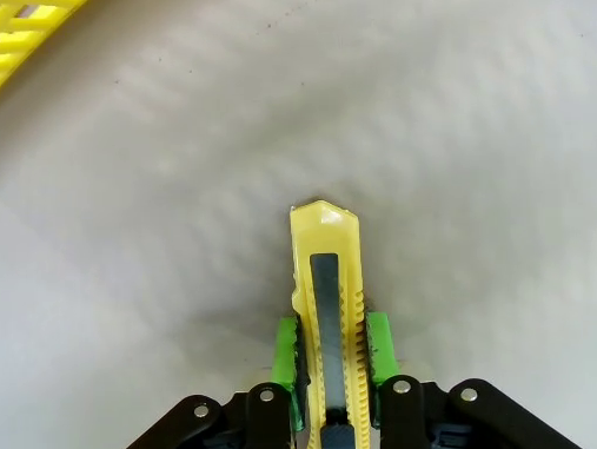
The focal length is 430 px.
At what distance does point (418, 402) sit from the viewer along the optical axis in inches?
3.70

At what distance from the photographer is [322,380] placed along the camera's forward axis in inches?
5.54

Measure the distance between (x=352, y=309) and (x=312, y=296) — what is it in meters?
0.014

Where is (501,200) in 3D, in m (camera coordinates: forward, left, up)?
(0.143, -0.074, 0.008)

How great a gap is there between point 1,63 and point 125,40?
0.046 m

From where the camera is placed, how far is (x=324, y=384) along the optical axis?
141 mm

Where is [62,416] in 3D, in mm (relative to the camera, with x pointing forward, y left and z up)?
(194, 131, -106)

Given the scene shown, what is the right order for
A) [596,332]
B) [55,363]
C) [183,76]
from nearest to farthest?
[183,76] < [596,332] < [55,363]

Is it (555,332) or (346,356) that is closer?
(346,356)

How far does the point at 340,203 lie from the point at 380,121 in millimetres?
31

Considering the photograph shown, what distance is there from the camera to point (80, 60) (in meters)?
0.135

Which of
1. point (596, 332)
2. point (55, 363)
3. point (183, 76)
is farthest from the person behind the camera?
point (55, 363)

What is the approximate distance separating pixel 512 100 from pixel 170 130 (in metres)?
0.121

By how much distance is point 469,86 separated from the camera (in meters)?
0.131

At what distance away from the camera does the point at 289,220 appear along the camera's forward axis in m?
0.150

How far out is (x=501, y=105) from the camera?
13.2cm

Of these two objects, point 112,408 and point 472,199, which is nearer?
point 472,199

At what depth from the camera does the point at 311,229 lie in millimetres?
131

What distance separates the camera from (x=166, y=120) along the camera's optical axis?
0.141 metres

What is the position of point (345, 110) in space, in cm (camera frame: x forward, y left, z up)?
(13.7, -1.5, 3.8)

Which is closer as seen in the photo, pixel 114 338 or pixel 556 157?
pixel 556 157

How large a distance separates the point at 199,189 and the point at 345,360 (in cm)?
7.8

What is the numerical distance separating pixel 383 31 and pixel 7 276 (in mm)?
191
